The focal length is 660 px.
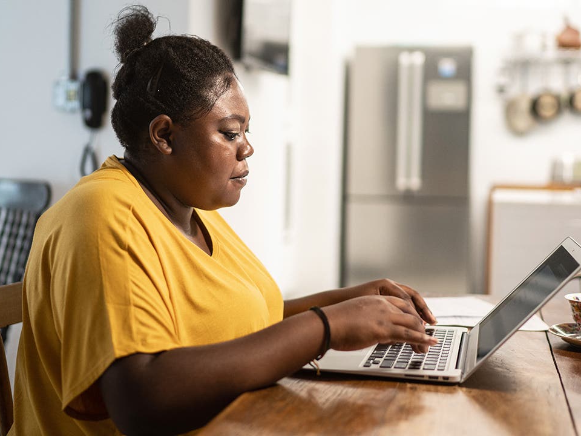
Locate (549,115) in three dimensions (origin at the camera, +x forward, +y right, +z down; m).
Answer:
(4.75, 1.87, -0.74)

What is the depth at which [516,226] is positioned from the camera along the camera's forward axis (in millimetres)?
3679

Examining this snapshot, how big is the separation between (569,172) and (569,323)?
146 inches

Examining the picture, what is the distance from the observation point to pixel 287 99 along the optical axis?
3795mm

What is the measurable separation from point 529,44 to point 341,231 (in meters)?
1.88

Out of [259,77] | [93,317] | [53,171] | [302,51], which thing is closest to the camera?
[93,317]

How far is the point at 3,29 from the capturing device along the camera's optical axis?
2469 mm

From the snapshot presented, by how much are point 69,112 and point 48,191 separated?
0.30 m

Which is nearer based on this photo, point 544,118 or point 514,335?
point 514,335

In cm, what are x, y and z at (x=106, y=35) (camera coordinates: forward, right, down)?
(237, -66, -65)

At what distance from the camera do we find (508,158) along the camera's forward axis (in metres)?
4.88

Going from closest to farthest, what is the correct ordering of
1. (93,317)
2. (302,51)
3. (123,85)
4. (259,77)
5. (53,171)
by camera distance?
(93,317) → (123,85) → (53,171) → (259,77) → (302,51)

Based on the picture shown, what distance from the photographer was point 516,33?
15.6 feet

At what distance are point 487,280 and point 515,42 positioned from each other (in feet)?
5.72

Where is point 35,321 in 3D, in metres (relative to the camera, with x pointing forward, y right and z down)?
(0.96, -0.37, 0.15)

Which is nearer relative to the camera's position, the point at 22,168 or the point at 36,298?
the point at 36,298

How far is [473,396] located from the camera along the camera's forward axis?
2.91ft

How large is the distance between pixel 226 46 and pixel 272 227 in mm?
1117

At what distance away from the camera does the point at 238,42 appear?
107 inches

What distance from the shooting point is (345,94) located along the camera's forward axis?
16.0 ft

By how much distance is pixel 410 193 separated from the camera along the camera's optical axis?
4559 mm

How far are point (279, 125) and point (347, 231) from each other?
1.32 m

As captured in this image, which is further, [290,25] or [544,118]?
[544,118]
